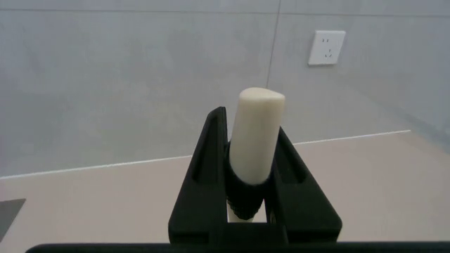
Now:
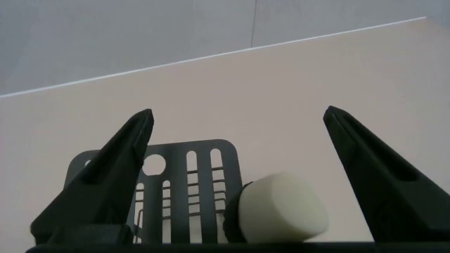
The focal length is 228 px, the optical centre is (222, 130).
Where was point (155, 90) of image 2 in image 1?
[173, 177]
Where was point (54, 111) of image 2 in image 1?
[86, 187]
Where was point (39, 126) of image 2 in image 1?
[70, 200]
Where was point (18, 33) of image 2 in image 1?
[78, 124]
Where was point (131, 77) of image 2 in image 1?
[154, 162]
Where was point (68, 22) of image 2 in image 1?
[116, 119]
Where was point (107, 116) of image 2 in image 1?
[129, 197]
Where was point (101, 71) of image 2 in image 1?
[131, 155]
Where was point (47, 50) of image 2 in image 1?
[94, 137]
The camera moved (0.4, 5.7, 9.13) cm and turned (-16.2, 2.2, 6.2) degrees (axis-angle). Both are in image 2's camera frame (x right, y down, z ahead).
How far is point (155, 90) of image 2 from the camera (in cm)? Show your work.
In image 1: (173, 177)
Lens distortion: small
Without the rotation = (173, 177) rotated by (16.2, -2.2, -6.2) degrees = (167, 118)
Parallax in y = 118 - 90 = 28 px
Pixels from centre = 118 - 130 = -12 px
Depth = (focal length · move down - pixels from centre · move ahead) / parallax = (228 · 5.7 - (-12) · 9.13) / 28 = (1299.6 - (-109.56)) / 28 = 1409.16 / 28 = 50.3 cm
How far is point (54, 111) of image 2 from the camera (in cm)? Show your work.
In image 1: (86, 187)
Lens distortion: small
Without the rotation = (86, 187) rotated by (16.2, -2.2, -6.2) degrees = (83, 137)
Parallax in x = 83 - 54 = 29 px
Pixels from centre = 83 - 222 = -139 px
Depth = (focal length · move right - pixels from centre · move ahead) / parallax = (228 · 0.4 - (-139) · 9.13) / 29 = (91.2 - (-1269.07)) / 29 = 1360.27 / 29 = 46.9 cm
